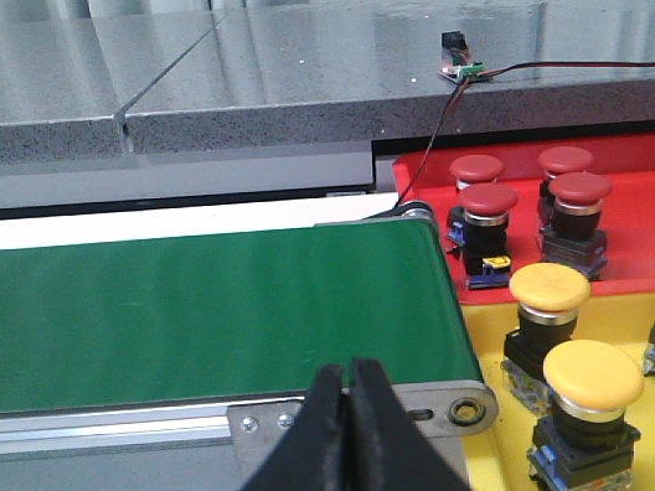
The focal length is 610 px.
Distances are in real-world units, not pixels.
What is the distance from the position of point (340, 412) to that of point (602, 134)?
550mm

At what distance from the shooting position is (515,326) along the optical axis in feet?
1.21

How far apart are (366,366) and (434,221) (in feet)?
0.96

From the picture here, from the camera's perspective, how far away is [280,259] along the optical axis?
1.175 ft

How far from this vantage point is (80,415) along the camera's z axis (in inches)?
10.40

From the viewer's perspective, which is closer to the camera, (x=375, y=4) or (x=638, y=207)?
(x=638, y=207)

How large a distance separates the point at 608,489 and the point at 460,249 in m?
0.19

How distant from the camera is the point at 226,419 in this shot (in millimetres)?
264

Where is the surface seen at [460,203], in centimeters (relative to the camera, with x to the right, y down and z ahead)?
(8.6, -2.7, 39.1)

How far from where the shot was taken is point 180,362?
0.29 metres

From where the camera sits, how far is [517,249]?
0.47 m

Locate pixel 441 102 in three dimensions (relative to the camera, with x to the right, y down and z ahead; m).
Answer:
(0.100, -0.126, 0.537)

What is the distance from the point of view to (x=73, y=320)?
0.32 meters

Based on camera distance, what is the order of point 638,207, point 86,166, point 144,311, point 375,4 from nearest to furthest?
point 144,311
point 638,207
point 86,166
point 375,4

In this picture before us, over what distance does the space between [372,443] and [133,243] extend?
334mm

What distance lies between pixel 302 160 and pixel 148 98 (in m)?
0.16

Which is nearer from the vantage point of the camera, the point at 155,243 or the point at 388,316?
the point at 388,316

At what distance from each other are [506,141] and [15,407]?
18.14 inches

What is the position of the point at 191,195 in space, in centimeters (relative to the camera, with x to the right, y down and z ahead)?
(-13.4, -5.0, 60.6)

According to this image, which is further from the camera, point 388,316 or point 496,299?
point 496,299

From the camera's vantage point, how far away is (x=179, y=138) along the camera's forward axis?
0.56m

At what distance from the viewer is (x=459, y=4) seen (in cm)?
94.4

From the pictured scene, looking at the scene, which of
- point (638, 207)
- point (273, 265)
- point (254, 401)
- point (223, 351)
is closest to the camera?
point (254, 401)
